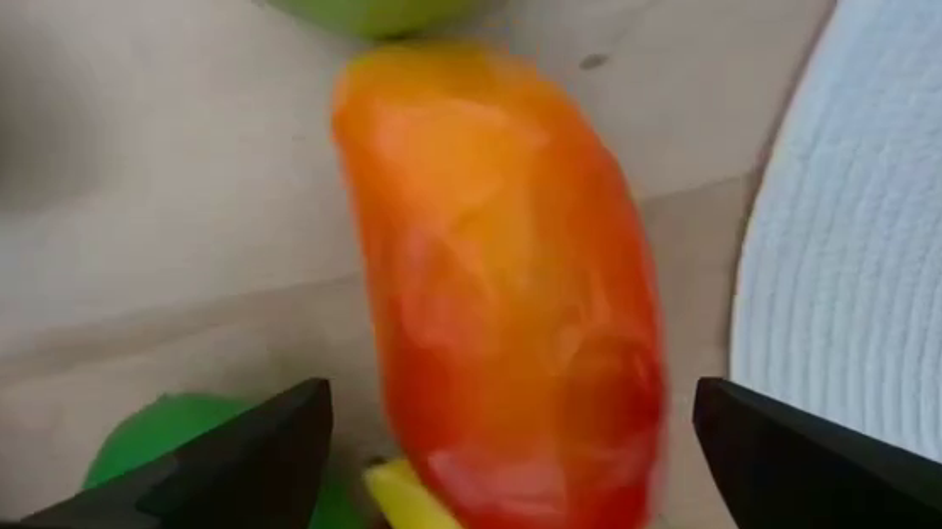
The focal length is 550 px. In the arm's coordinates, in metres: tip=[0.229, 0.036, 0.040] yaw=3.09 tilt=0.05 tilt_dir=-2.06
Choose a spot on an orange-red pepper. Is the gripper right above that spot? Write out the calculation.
Orange-red pepper: pixel (504, 306)
Where the gripper would land: (510, 406)
Offset right in the picture ≈ -0.002 m
Offset up in the picture ≈ 0.024 m
Picture right, in the arm's axes = (cos(yaw), sin(yaw)) = (cos(3.09), sin(3.09)) = (-0.999, 0.052)
Picture up, in the arm's axes = (-sin(yaw), cos(yaw)) = (-0.052, -0.999)
Move = offset right * picture right + offset up * picture up = -0.002 * (-0.999, 0.052) + 0.024 * (-0.052, -0.999) = (0.001, -0.024) m
Goal = tip + move = (0.229, 0.036) + (0.001, -0.024) = (0.230, 0.012) m
Length of the move = sqrt(0.001^2 + (-0.024)^2) = 0.024 m
Lined up (within 0.02 m)? 0.024 >= 0.02, so no
